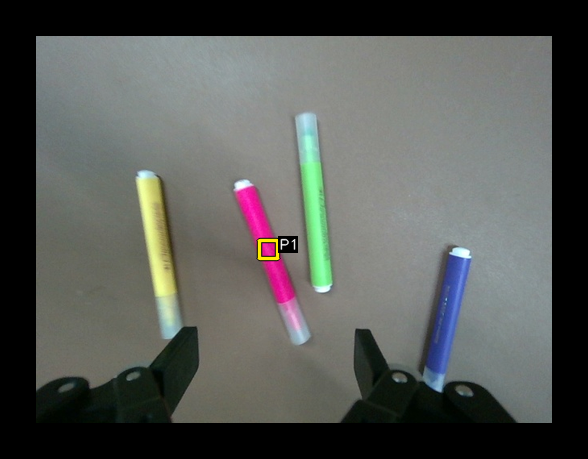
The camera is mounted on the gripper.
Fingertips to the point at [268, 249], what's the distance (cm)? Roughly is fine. 9
